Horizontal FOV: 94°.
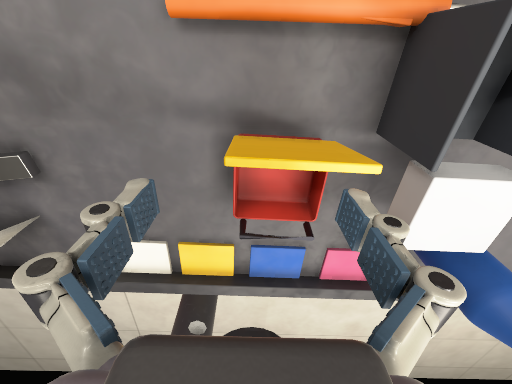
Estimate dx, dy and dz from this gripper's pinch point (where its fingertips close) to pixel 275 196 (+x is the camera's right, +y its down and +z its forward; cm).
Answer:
(3.5, 0.3, 23.4)

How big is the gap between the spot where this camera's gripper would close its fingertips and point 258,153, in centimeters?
6.0

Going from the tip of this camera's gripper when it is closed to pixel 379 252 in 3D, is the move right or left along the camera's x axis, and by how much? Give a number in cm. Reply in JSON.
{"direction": "right", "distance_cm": 5.5}

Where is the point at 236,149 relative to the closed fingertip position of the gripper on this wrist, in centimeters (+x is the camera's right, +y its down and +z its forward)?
(-1.2, -4.0, 5.8)

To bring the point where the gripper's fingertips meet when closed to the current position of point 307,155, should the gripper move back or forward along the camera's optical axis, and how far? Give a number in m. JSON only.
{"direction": "forward", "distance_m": 0.053}

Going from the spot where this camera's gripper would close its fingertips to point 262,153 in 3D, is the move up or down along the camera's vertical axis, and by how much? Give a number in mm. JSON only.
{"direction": "up", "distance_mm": 35}

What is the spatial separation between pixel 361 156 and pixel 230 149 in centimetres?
11.1

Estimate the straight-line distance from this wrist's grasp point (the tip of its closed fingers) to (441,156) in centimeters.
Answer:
19.1

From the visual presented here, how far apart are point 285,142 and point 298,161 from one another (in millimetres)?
77

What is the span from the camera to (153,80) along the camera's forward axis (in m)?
0.29

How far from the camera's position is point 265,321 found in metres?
2.00

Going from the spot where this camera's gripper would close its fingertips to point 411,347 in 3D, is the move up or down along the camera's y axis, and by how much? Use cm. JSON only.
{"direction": "down", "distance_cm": 4.1}

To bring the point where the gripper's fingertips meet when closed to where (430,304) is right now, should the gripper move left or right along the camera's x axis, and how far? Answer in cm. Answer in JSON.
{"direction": "right", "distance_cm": 6.1}

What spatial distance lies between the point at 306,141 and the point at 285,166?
99mm

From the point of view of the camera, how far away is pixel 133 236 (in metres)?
0.12

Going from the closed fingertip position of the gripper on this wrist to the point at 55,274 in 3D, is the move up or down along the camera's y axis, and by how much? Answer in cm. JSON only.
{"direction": "down", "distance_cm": 2.2}

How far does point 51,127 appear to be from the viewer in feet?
1.04

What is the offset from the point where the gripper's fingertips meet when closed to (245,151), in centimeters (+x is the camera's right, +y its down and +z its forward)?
(-0.5, -3.7, 5.3)

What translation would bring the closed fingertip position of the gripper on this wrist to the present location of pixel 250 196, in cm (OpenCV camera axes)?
(-0.5, 0.3, 23.4)

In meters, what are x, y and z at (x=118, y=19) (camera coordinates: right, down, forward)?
(-0.149, -0.188, 0.257)
